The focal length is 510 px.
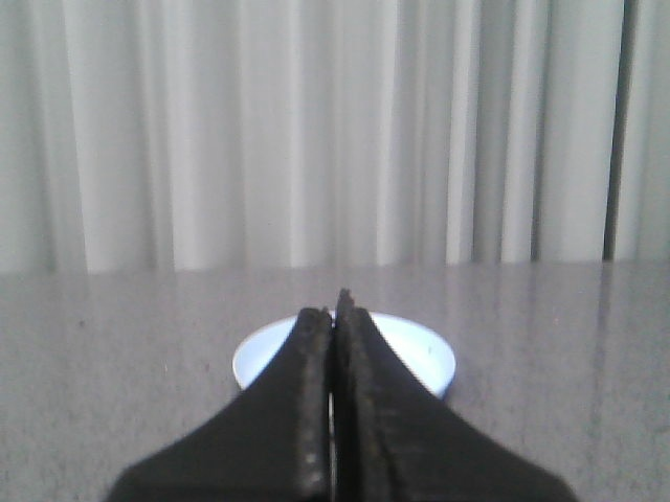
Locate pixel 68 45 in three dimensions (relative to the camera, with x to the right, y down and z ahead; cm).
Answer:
(-36.5, -24.9, 70.7)

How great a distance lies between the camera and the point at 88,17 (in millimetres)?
709

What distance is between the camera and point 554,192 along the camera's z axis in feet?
2.647

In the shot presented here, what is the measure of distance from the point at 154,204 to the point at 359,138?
0.326 m

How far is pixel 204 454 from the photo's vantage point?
62 millimetres

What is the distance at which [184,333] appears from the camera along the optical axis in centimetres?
53.7

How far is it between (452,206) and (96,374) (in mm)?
535

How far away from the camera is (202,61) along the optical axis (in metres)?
0.726

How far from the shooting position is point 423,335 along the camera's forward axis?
477 millimetres

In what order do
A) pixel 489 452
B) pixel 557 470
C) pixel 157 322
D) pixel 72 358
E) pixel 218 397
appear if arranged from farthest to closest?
pixel 157 322, pixel 72 358, pixel 218 397, pixel 557 470, pixel 489 452

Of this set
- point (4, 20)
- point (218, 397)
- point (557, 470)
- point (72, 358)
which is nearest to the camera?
point (557, 470)

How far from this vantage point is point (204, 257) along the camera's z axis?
77.6cm

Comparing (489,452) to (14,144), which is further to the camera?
(14,144)

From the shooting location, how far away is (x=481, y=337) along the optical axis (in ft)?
1.705

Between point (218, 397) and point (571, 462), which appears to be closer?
point (571, 462)

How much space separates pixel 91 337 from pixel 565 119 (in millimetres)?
704

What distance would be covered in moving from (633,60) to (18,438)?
0.854 metres

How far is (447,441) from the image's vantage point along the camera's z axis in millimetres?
68

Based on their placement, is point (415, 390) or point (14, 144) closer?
point (415, 390)

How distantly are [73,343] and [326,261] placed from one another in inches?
14.87

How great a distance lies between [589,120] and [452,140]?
0.676 ft

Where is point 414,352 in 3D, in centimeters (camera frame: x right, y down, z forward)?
(7.2, 11.5, 47.1)

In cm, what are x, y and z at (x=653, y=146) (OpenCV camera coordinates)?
(47.8, -12.2, 77.8)
